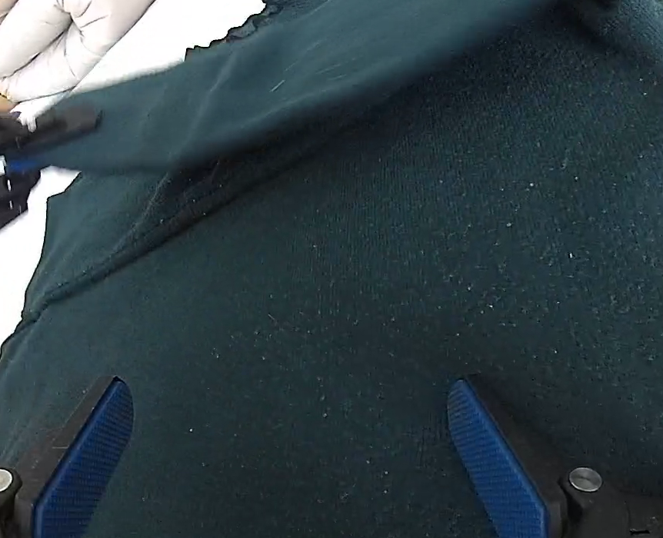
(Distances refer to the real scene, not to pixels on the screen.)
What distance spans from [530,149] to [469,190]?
0.03m

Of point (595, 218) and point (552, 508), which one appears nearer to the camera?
point (552, 508)

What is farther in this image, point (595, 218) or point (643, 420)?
point (595, 218)

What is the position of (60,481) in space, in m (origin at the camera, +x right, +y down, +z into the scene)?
(-0.047, 0.038, 0.069)

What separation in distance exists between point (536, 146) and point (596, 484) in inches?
4.26

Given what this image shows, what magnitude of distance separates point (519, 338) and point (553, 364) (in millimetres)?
12

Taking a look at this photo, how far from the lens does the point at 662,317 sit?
3.83 inches

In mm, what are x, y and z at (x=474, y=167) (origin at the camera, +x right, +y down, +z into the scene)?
(49, -34, 154)

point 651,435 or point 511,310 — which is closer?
point 651,435

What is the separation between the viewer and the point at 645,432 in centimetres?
8.8

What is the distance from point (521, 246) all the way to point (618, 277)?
0.03m

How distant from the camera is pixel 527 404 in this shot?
10.9 cm

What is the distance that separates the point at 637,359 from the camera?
0.10 metres

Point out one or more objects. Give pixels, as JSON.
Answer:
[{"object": "sweater", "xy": [458, 299]}, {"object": "sleeve", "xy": [304, 61]}]

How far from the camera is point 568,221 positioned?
12.5cm

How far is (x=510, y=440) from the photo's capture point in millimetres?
87

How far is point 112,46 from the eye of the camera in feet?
3.21

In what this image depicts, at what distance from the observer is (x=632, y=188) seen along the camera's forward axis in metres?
0.12
